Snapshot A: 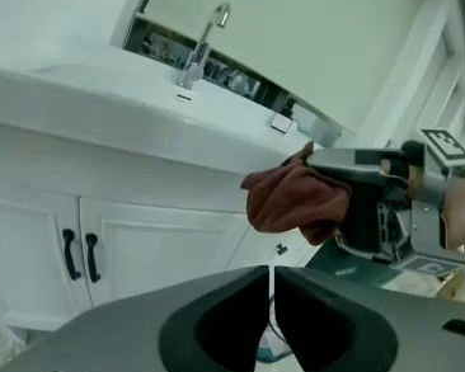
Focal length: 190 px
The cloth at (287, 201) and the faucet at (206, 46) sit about 50.1 cm from each other.
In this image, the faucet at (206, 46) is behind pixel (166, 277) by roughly 6.5 cm.
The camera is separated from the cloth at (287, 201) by 17.8 cm.
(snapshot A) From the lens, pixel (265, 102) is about 98.2 cm away.
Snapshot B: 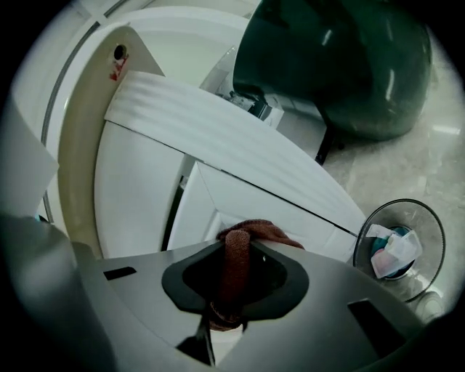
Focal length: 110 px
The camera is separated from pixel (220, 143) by 7.7 cm.
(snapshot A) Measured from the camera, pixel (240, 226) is 37.6 cm away.
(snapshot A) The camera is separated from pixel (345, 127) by 116.8 cm.
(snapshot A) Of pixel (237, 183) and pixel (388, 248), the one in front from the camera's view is pixel (388, 248).
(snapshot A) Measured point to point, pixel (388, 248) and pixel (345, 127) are 128.8 cm apart.
